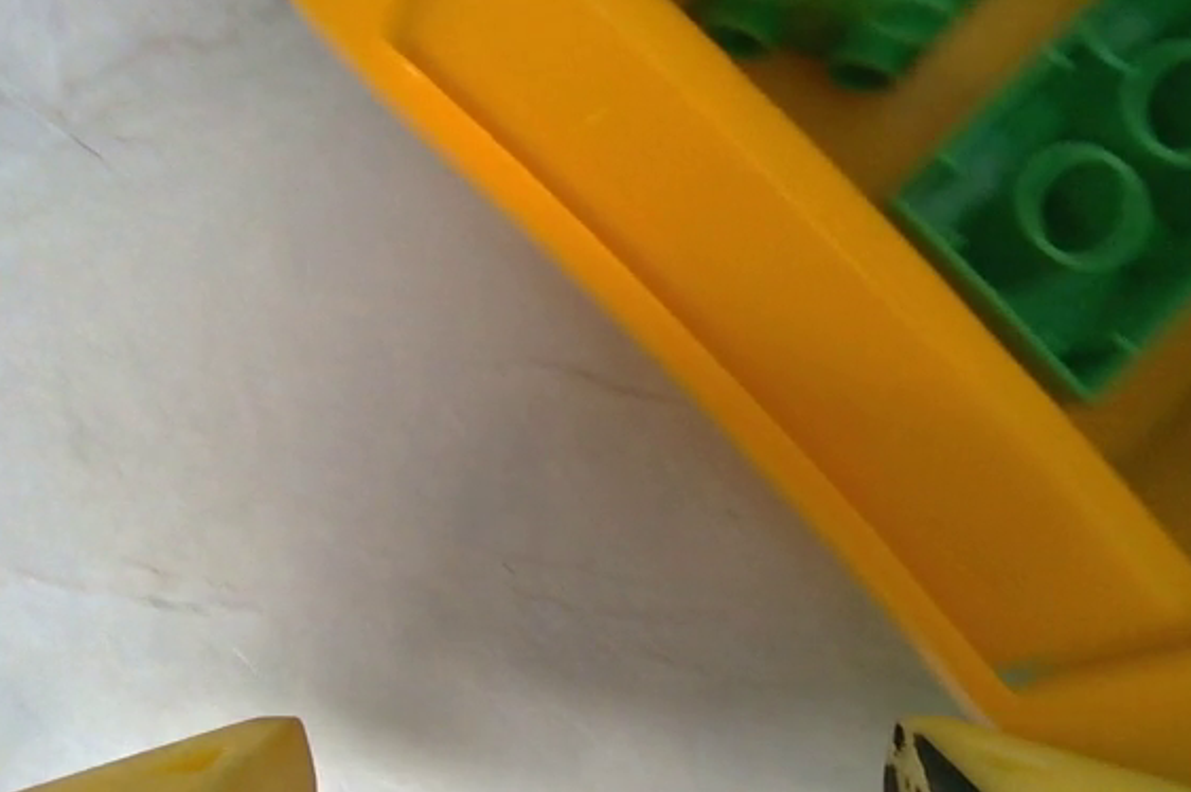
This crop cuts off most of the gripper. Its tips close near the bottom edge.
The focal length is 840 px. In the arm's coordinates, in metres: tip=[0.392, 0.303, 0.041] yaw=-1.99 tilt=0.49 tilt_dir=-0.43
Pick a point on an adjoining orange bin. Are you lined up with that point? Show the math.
Adjoining orange bin: pixel (1073, 562)
Where the gripper would land: (597, 700)
Gap right in the image ≈ 0.040 m
Gap up in the image ≈ 0.025 m
Image right, in the arm's axes = (cos(yaw), sin(yaw)) = (cos(-1.99), sin(-1.99)) = (-0.407, -0.913)
Image up, in the arm's axes = (-sin(yaw), cos(yaw)) = (0.913, -0.407)
Move = gap right · image right + gap up · image up = 0.040 · (-0.407, -0.913) + 0.025 · (0.913, -0.407) = (0.007, -0.047) m
New position = tip + move = (0.392, 0.303) + (0.007, -0.047) = (0.399, 0.256) m
Distance to move = √(0.007² + (-0.047)²) = 0.048 m
Lined up (within 0.02 m)? 0.048 ≥ 0.02, so no
